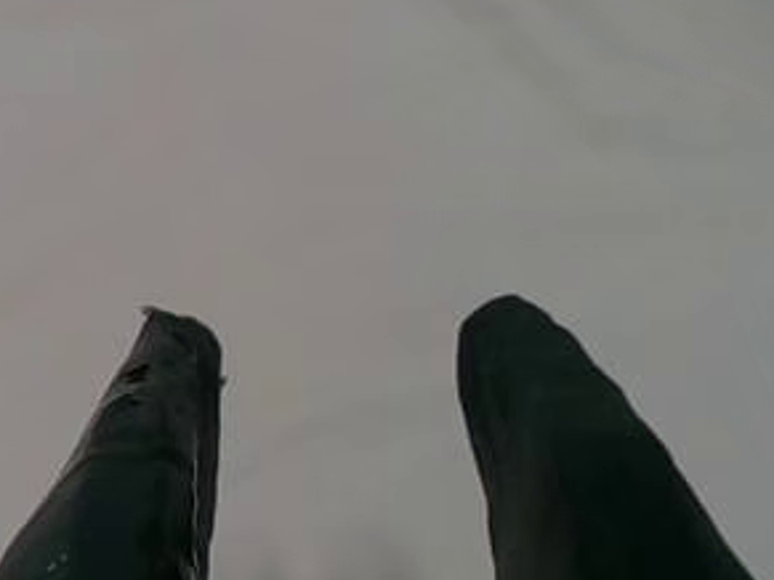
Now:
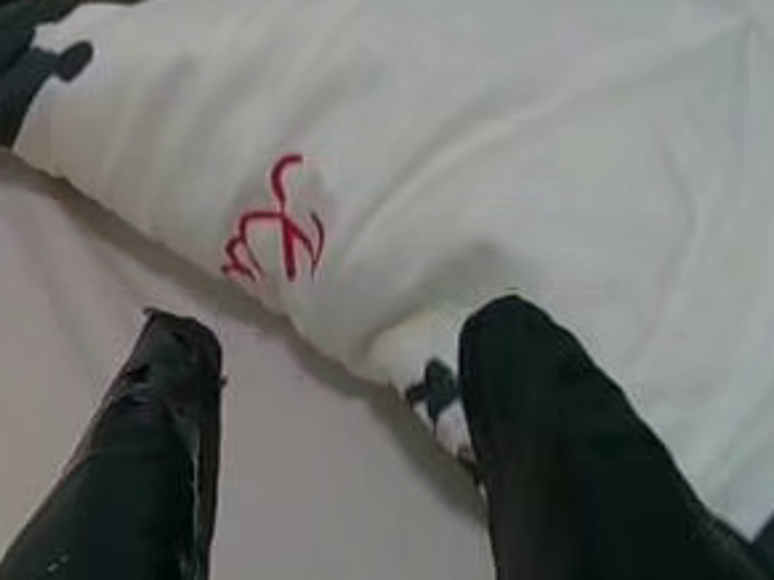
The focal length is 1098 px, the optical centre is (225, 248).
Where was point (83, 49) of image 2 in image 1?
out of view
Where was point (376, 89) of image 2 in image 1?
out of view
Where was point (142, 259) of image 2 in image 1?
out of view
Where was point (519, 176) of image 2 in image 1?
out of view
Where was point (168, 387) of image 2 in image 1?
on the gripper
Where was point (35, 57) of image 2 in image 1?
out of view
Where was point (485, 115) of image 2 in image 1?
out of view
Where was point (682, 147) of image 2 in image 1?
out of view
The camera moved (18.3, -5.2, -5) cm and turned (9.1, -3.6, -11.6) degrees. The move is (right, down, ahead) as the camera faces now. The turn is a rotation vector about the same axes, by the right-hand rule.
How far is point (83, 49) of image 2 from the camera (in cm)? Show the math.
Match in image 1: out of view, so can't triangulate
Depth ≈ 43.8 cm
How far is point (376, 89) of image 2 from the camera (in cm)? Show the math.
Match in image 1: out of view, so can't triangulate
Depth ≈ 38.4 cm
